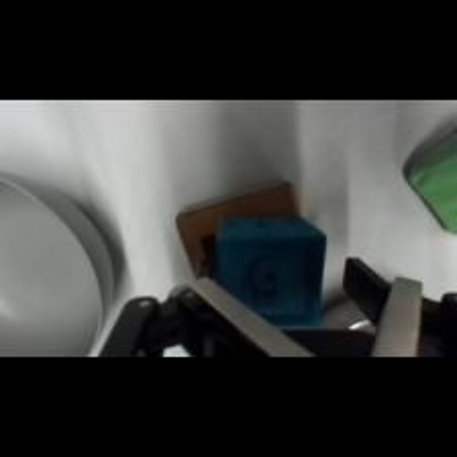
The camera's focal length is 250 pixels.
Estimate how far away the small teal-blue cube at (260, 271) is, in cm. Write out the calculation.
True size ~ 5.8 cm
Edges: (217, 271), (321, 271)
Size in pixels = 321 - 217 = 104 px
Distance from the camera = focal length * true size / size in pixels = 250 * 5.8 / 104 = 13.9 cm
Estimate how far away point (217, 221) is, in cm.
17.4
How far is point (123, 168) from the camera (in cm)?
20.4
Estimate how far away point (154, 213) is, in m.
0.213
